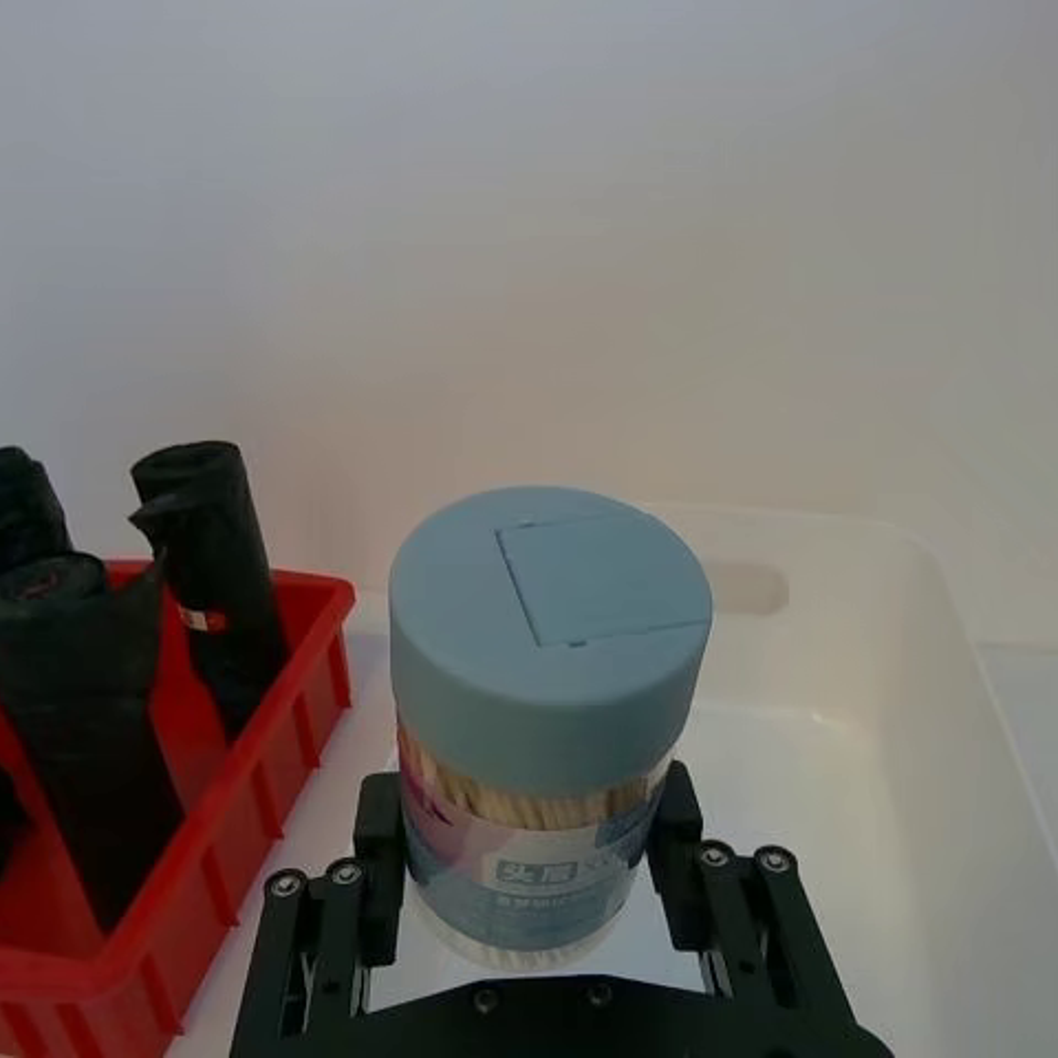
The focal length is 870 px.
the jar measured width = 41 millimetres
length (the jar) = 77 millimetres
